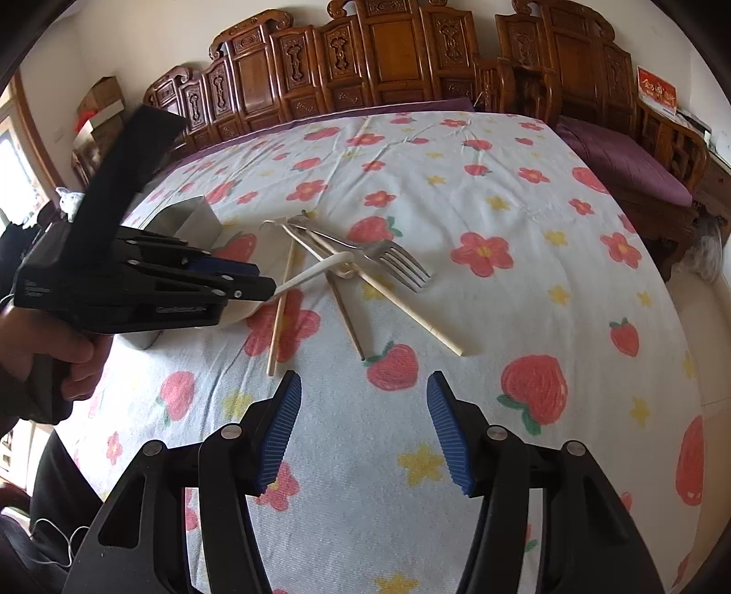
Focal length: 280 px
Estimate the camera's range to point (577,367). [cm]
15.1 cm
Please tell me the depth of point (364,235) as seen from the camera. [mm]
269 mm
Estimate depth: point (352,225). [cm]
28.2 cm
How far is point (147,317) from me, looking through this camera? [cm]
10.1 cm
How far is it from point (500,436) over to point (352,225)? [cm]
24.9 cm
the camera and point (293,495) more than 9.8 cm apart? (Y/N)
Y
